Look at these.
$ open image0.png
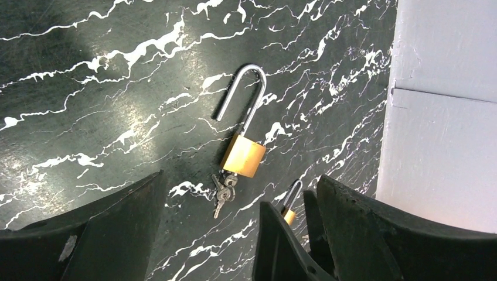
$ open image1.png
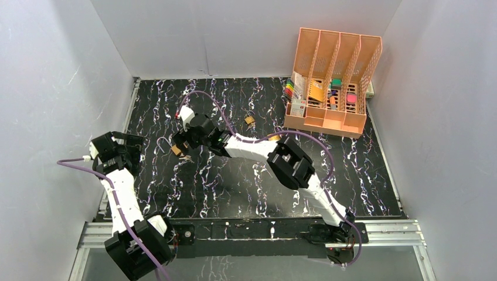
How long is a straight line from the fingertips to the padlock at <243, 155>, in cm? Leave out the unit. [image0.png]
16.4
